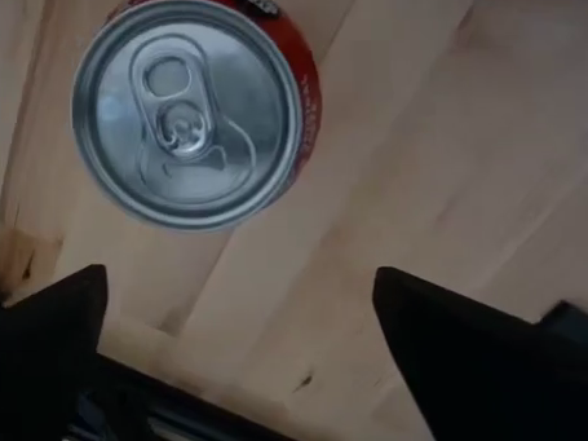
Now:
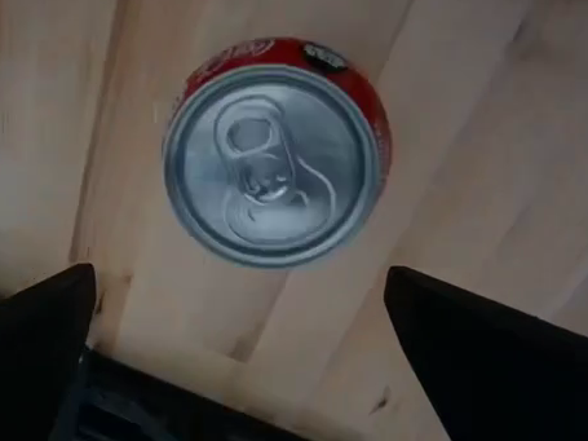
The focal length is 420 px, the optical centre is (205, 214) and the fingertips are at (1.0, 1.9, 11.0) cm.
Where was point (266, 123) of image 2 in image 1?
[186, 66]
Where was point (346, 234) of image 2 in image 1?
[266, 197]
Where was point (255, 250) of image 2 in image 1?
[171, 209]
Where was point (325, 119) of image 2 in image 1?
[249, 69]
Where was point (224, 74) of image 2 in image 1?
[143, 5]
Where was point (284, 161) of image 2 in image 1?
[203, 110]
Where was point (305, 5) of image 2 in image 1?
out of view
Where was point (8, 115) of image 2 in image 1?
out of view
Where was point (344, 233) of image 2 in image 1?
[265, 195]
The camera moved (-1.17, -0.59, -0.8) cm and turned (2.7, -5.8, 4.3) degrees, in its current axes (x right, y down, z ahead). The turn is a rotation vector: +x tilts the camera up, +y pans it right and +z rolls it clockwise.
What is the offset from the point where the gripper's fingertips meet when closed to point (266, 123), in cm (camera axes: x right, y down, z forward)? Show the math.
In image 1: (186, 66)
Lens distortion: small
Without the rotation = (186, 66) rotated by (-2.7, 5.8, -4.3) degrees = (218, 88)
Disparity in x = 218 - 266 = -48 px
Pixels from centre = 218 - 205 = 13 px
Depth = (focal length * move right - pixels from centre * move ahead) / disparity = (420 * (-1.17) - 13 * (-0.8)) / (-48) = (-491.4 - (-10.4)) / (-48) = -481 / (-48) = 10.0 cm
Right of the camera = (x - centre x) * depth / focal length = (266 - 205) * 10.0 / 420 = 1.5 cm
Down from the camera = (y - centre y) * depth / focal length = (123 - 214) * 10.0 / 420 = -2.2 cm
From the fingertips = (right, down, depth) - fingertips = (1.5, -2.2, 10.0) - (1.0, 1.9, 11.0) = (0.5, -4.1, -1.0) cm
If I closed now, would that point be between the fingertips? no
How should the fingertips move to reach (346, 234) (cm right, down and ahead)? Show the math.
In image 1: (266, 197)
Lens distortion: small
Without the rotation = (266, 197) rotated by (-2.7, 5.8, -4.3) degrees = (309, 210)
Disparity in x = 309 - 346 = -37 px
Pixels from centre = 309 - 205 = 104 px
Depth = (focal length * move right - pixels from centre * move ahead) / disparity = (420 * (-1.17) - 104 * (-0.8)) / (-37) = (-491.4 - (-83.2)) / (-37) = -408.2 / (-37) = 11.0 cm
Right of the camera = (x - centre x) * depth / focal length = (346 - 205) * 11.0 / 420 = 3.7 cm
Down from the camera = (y - centre y) * depth / focal length = (234 - 214) * 11.0 / 420 = 0.5 cm
From the fingertips = (right, down, depth) - fingertips = (3.7, 0.5, 11.0) - (1.0, 1.9, 11.0) = (2.7, -1.4, 0.0) cm
If I closed now, would that point be between the fingertips? maybe
